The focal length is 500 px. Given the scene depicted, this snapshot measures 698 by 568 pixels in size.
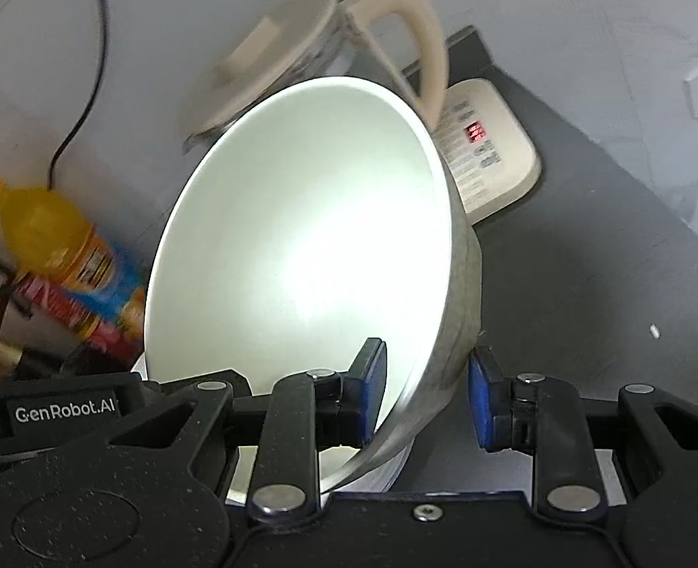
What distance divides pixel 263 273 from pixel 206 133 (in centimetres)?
15.2

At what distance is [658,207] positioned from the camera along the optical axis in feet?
0.95

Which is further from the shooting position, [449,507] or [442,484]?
[442,484]

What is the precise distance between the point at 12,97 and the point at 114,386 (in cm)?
43.9

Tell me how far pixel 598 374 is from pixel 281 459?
255 millimetres

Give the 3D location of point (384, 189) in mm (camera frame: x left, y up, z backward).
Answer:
(-13, 35, -181)

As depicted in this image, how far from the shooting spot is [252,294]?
0.700ft

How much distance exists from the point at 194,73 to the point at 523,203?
13.03 inches

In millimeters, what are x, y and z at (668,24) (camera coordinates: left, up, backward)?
(-409, 337, -486)

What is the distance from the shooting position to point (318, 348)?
20.6cm

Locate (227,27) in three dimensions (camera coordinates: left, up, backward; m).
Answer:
(0.122, 0.235, -0.416)

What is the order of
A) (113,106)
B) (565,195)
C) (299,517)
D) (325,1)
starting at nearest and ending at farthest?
(299,517) < (325,1) < (565,195) < (113,106)

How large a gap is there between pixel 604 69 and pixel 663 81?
117mm

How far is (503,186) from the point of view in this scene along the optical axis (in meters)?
0.35

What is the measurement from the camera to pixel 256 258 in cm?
21.1

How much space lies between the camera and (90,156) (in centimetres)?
46.9

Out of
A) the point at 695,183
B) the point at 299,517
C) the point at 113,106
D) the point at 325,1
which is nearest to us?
the point at 299,517

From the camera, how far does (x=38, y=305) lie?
0.50 metres

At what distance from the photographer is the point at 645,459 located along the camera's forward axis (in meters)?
0.07

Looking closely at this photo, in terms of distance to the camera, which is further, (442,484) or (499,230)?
(499,230)

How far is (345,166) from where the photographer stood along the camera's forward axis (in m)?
0.18

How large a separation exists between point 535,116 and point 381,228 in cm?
28.9

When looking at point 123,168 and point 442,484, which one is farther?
point 123,168
